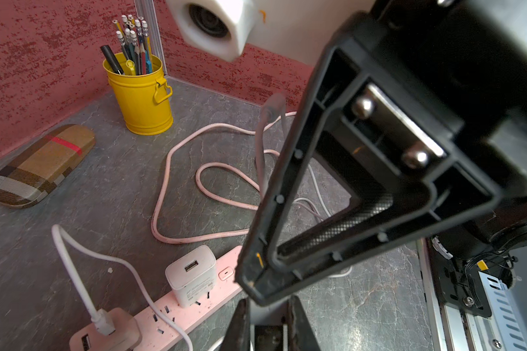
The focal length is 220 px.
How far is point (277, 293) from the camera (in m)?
0.077
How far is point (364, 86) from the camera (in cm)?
6.4
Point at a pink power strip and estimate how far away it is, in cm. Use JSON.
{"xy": [160, 336], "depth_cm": 23.0}
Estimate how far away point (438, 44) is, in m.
0.056
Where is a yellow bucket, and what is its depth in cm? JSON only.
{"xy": [143, 92], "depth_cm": 38.9}
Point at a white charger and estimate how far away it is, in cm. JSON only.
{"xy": [190, 274], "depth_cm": 21.6}
